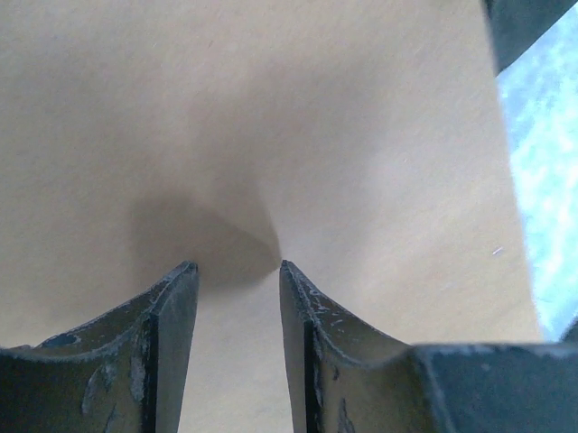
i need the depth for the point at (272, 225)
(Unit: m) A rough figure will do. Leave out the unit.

0.16

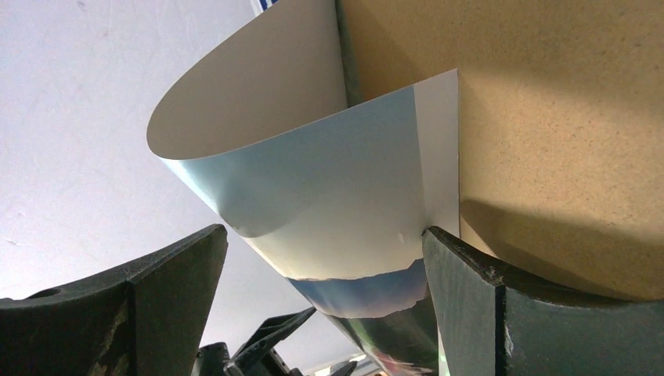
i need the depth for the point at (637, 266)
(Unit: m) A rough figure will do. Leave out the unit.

0.07

